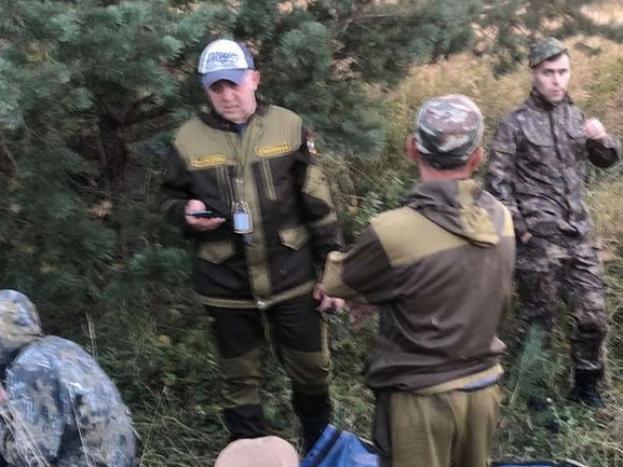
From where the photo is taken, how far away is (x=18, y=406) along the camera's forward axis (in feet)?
9.61

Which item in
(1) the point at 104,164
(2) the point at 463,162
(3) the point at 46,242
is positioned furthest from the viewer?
(1) the point at 104,164

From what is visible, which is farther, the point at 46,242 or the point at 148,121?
the point at 148,121

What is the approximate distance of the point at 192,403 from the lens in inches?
166

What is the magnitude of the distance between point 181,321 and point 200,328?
0.47 ft

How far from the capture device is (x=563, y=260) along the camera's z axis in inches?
160

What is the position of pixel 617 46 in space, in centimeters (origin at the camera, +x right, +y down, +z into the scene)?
(297, -180, 760)

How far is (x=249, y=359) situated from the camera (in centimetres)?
368

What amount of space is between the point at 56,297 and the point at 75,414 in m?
0.92

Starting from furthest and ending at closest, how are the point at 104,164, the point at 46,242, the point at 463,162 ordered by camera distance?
the point at 104,164 > the point at 46,242 > the point at 463,162

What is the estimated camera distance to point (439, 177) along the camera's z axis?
2.33 meters

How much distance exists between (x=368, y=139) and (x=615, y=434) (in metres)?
1.97

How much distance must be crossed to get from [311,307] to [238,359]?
0.42 metres

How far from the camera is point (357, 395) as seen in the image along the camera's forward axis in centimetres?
426

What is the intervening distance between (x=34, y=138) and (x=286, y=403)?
1.84m

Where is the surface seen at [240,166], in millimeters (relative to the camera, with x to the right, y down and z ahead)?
(-298, -278, 3433)

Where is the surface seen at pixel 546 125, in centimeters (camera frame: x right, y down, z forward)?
(124, -56, 411)

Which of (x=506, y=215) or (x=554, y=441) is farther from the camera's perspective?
(x=554, y=441)

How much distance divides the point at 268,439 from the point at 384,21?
2.74 metres

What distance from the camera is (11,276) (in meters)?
3.62

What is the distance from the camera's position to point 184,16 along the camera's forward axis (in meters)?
3.53

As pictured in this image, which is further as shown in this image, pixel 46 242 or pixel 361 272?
pixel 46 242

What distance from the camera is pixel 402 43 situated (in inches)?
156
